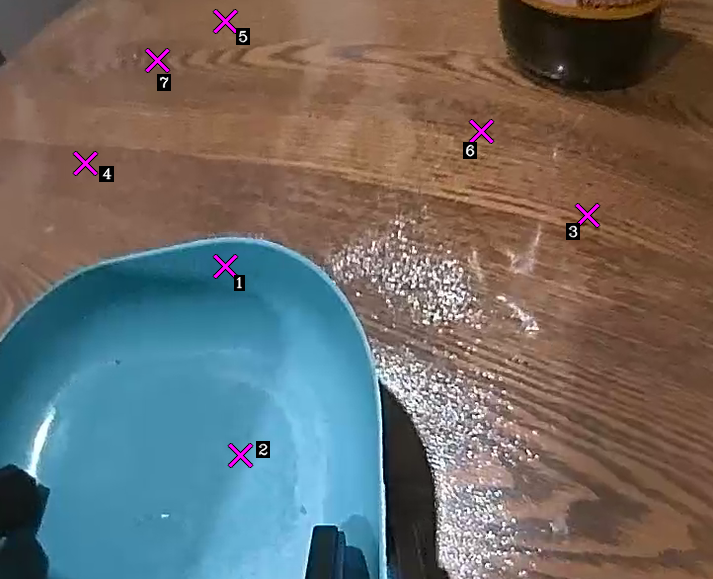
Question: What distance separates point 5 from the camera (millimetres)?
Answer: 286

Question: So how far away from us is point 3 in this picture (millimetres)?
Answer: 179

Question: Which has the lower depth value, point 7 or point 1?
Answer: point 1

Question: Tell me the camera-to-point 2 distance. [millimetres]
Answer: 144

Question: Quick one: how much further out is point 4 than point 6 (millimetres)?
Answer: 36

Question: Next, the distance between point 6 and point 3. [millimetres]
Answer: 50

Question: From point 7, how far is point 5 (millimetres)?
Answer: 40

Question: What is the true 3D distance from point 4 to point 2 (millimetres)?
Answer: 164

